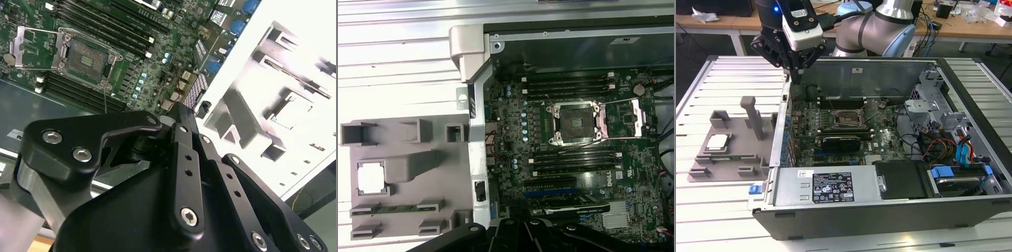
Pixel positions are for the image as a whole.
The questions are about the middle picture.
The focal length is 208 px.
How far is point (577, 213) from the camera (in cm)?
28.6
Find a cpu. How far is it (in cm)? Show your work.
Position in the image: (371, 178)
Edges: (370, 163), (371, 194)
Size in pixels = sqrt((371 - 370)^2 + (194 - 163)^2) = 31 px
Real size: about 5.2 cm
Depth = focal length * real size / size in pixels = 208 * 5.2 / 31 = 34.9 cm
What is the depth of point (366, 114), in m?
0.371
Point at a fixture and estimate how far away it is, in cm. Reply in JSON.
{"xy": [407, 163], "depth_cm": 22.9}
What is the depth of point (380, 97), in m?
0.374
